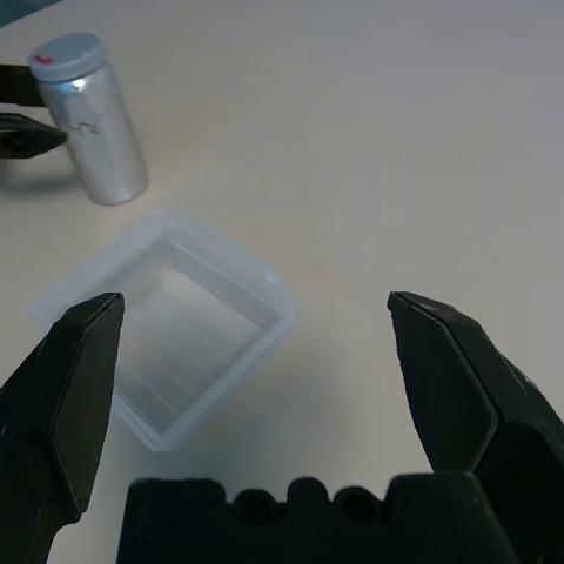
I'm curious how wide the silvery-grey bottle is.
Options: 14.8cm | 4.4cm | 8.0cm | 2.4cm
4.4cm
